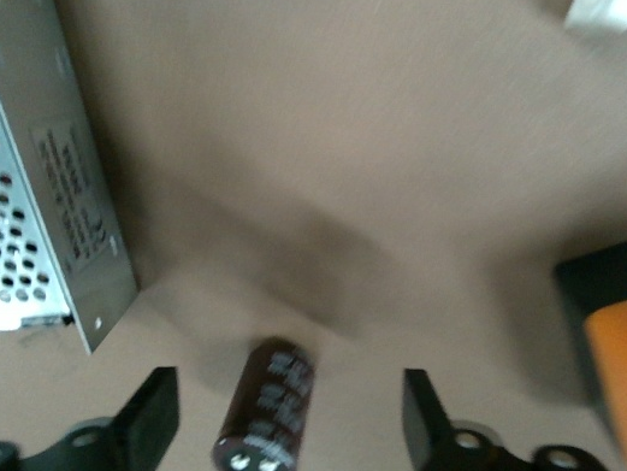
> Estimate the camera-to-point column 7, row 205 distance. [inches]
5.1 inches
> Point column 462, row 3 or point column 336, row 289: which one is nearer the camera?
point column 462, row 3
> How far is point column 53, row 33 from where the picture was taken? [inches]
5.5 inches
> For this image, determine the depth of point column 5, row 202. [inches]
5.1 inches
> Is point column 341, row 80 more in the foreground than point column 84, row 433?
no
